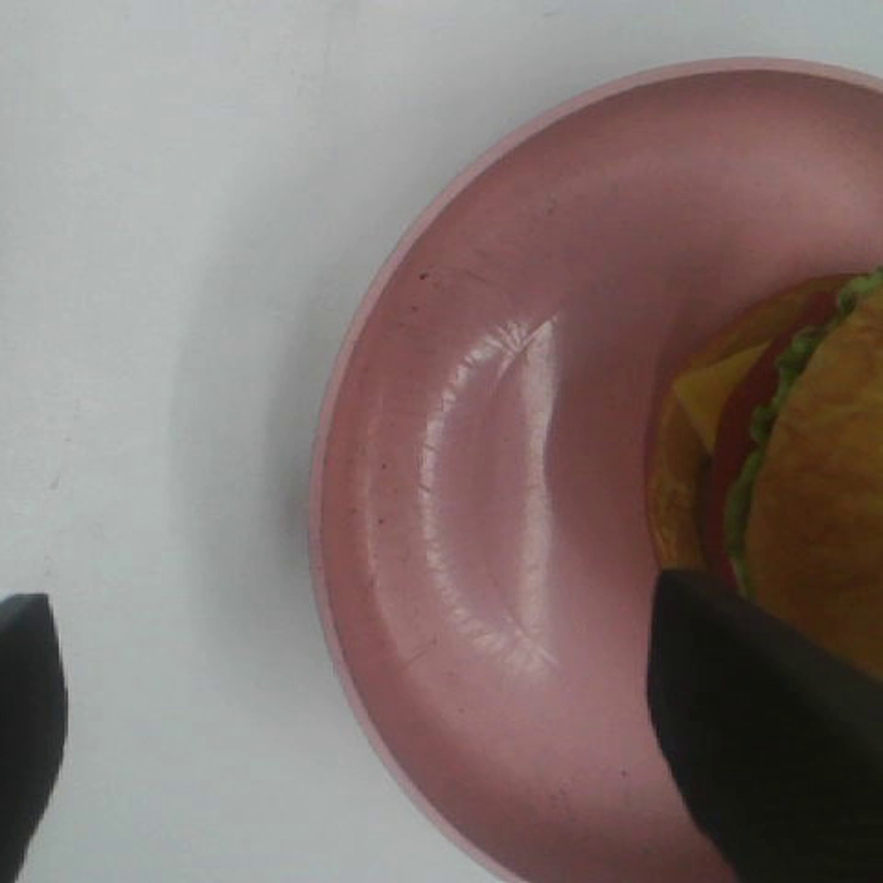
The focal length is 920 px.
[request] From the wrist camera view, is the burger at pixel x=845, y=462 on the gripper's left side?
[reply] no
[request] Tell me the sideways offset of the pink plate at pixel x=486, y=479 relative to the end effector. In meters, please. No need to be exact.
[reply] 0.04 m right
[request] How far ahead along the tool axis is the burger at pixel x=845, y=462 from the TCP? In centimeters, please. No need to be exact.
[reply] 5 cm
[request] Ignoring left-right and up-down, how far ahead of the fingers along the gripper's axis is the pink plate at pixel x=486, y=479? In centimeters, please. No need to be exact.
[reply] 12 cm
